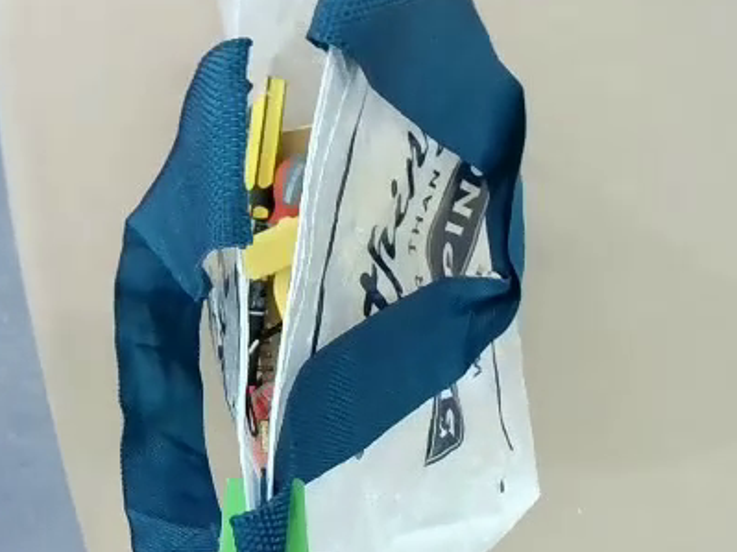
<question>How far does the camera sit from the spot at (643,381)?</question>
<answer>0.471 meters</answer>
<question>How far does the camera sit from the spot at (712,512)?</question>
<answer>0.494 meters</answer>
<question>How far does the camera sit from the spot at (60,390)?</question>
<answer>0.491 meters</answer>
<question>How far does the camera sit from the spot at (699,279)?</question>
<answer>0.456 meters</answer>
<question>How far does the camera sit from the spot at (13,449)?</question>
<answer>1.474 meters</answer>
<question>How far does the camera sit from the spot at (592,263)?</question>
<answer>0.454 meters</answer>
